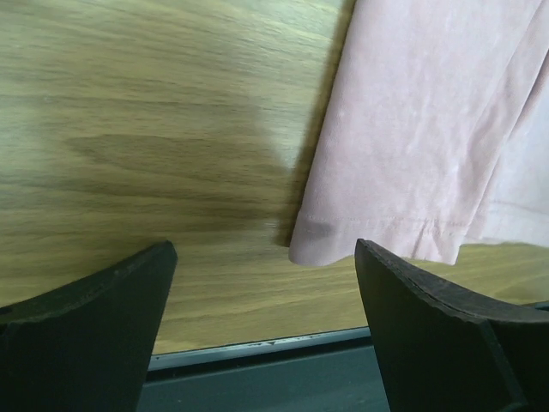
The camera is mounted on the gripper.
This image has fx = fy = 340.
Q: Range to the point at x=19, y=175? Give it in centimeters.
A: roughly 11.7 cm
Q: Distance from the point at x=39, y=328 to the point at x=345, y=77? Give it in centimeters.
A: roughly 13.6 cm
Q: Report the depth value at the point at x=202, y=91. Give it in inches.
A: roughly 5.0 in
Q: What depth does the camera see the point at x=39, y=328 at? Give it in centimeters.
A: roughly 6.6 cm
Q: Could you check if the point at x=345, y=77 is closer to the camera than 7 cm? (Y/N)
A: N
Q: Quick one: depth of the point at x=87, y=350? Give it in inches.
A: roughly 3.2 in
